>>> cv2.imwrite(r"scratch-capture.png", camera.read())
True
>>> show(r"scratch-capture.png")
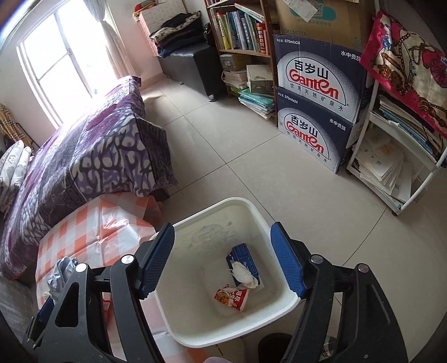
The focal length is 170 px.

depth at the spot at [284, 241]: 8.9 cm
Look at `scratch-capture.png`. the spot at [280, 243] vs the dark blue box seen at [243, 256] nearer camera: the spot at [280, 243]
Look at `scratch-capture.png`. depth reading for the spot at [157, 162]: 49.2 cm
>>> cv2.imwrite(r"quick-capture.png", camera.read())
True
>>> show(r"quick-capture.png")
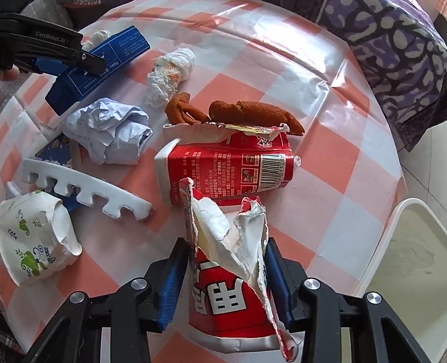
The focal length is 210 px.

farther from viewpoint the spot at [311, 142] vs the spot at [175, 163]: the spot at [311, 142]
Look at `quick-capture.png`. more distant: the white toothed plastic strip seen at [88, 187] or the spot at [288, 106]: the spot at [288, 106]
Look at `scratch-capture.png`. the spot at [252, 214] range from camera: 29.8 cm
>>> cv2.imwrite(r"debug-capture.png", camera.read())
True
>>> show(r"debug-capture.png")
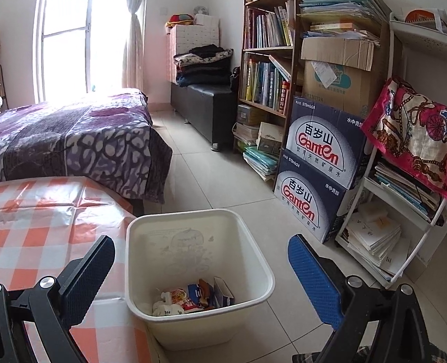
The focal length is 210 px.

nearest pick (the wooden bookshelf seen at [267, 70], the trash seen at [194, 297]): the trash
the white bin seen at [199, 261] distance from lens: 49.2 cm
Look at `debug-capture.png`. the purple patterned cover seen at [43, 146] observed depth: 48.5 cm
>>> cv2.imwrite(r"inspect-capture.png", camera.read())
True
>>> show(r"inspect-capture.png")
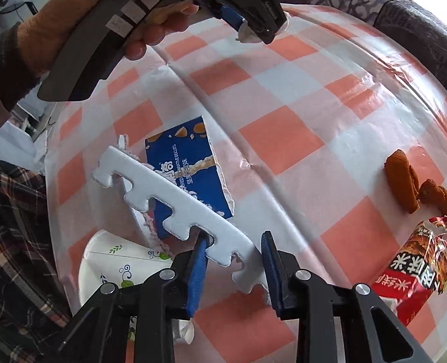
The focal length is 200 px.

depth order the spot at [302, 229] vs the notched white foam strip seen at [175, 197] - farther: the spot at [302, 229]
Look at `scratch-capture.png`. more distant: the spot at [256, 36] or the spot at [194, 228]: the spot at [256, 36]
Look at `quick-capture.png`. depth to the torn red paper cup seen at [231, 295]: 8.2 cm
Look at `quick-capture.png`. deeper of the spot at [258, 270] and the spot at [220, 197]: the spot at [220, 197]
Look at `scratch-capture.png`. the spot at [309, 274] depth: 6.6 cm
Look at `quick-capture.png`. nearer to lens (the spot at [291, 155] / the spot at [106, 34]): the spot at [291, 155]
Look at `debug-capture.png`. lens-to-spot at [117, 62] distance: 203.6 cm
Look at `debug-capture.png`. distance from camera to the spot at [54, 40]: 155.1 cm
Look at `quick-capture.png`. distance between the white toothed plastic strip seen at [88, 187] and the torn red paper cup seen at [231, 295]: 13.7 cm
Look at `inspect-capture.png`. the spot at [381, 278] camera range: 10.6 cm
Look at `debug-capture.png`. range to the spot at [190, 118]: 170.8 cm
